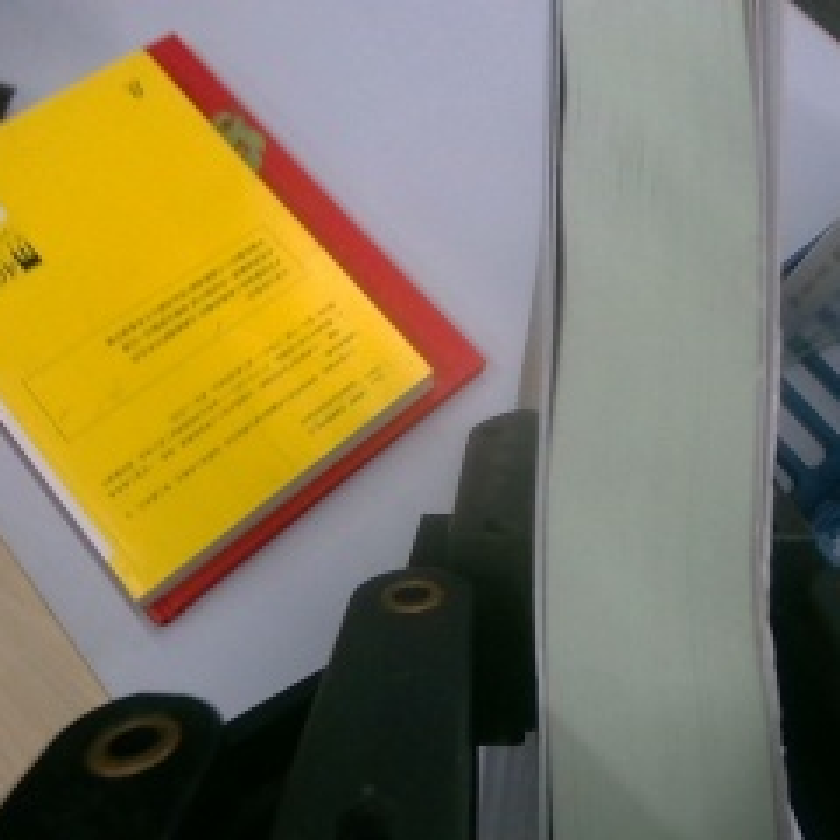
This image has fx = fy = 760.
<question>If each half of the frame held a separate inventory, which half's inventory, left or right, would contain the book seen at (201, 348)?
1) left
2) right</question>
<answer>1) left</answer>
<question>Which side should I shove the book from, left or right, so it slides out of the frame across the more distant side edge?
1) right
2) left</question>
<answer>2) left</answer>
